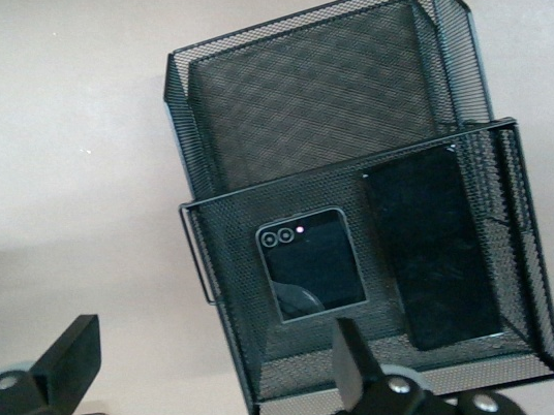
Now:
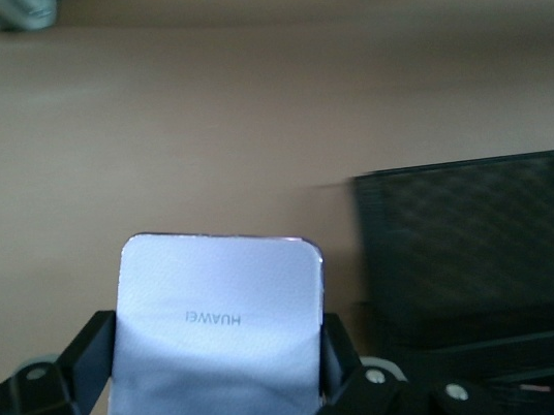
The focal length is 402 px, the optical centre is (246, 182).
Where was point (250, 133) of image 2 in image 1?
[93, 33]
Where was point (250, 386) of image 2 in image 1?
out of view
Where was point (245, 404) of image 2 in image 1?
out of view
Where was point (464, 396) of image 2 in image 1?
on the gripper
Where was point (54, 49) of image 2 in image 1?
out of view
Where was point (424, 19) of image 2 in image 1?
out of view
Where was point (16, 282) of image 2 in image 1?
out of view
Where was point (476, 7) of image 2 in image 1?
out of view
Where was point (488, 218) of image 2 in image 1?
[338, 80]
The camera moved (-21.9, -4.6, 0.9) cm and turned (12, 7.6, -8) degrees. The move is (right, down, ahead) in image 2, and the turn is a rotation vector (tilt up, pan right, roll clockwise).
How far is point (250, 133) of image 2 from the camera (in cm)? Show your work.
Match in image 1: (93, 33)
Lens distortion: small
Without the rotation = (93, 33) rotated by (-12, -7.6, 8) degrees = (57, 94)
Disparity in x = 57 - 250 = -193 px
Pixels from centre = 57 - 246 = -189 px
Depth = (focal length * move right - pixels from centre * move ahead) / disparity = (402 * (-21.9) - (-189) * 0.9) / (-193) = (-8803.8 - (-170.1)) / (-193) = -8633.7 / (-193) = 44.7 cm
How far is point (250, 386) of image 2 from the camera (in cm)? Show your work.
Match in image 1: out of view, so can't triangulate
Depth by eye ≈ 13.3 cm
